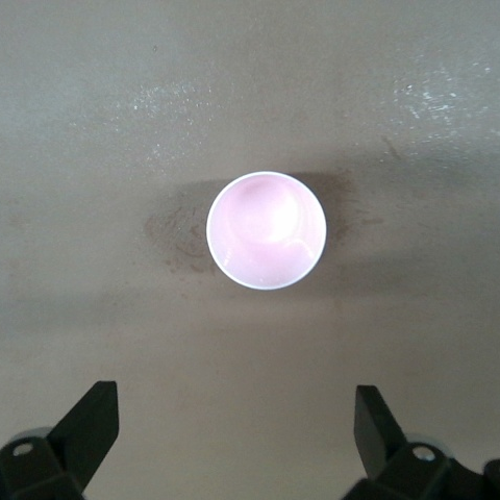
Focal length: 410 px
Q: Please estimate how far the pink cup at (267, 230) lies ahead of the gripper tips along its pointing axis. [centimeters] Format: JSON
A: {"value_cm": 18}
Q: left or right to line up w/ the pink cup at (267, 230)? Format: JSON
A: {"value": "right"}
